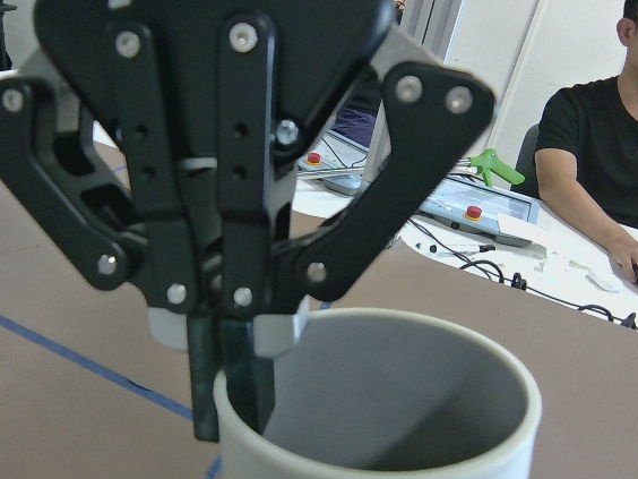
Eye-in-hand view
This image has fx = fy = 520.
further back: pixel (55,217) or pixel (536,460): pixel (536,460)
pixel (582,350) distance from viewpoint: 61 cm
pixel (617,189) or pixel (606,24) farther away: pixel (606,24)
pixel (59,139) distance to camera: 13 cm
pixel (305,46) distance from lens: 12 cm
